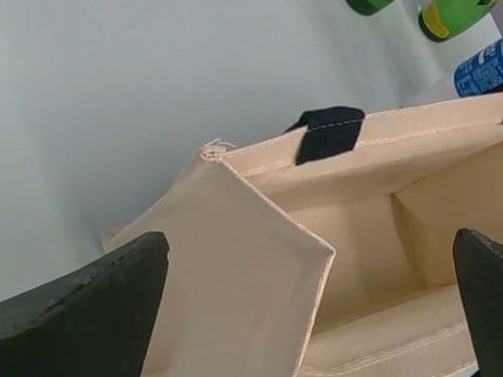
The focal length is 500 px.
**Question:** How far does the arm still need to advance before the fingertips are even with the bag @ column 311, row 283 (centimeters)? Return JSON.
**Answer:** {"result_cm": 2.5}

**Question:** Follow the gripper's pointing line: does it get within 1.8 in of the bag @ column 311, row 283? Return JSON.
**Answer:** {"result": false}

